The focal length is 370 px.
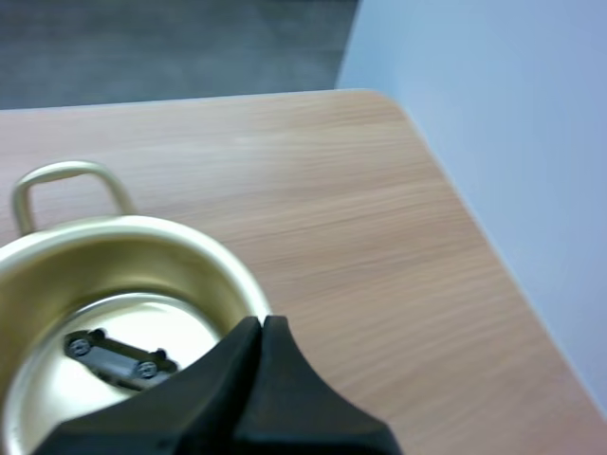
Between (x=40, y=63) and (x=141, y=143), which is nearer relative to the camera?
(x=141, y=143)

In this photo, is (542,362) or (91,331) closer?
(91,331)

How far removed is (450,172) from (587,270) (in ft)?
0.51

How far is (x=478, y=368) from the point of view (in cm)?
28.0

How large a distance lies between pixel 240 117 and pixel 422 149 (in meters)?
0.20

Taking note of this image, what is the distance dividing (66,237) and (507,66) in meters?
0.34

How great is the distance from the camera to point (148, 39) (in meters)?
1.69

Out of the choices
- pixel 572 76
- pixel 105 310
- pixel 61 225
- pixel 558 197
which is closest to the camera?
pixel 61 225

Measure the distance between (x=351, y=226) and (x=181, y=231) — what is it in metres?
0.16

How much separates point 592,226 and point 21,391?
1.239ft

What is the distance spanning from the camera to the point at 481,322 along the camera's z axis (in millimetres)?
302

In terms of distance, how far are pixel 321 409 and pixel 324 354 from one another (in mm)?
210

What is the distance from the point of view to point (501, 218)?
0.33 m

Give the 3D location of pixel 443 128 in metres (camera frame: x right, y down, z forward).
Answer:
(0.143, -0.107, 0.379)

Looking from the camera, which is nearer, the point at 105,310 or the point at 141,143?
the point at 105,310

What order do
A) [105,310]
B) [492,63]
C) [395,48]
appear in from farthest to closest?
1. [395,48]
2. [492,63]
3. [105,310]

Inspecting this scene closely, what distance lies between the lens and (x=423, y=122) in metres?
0.41

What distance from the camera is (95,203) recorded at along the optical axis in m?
0.29

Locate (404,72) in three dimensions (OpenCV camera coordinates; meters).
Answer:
(0.113, -0.181, 0.417)

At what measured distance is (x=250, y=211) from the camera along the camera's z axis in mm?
311

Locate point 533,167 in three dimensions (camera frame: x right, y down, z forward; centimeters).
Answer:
(18.3, -5.1, 29.2)

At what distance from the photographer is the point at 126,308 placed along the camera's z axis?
0.23 metres

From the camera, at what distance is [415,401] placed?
258 millimetres
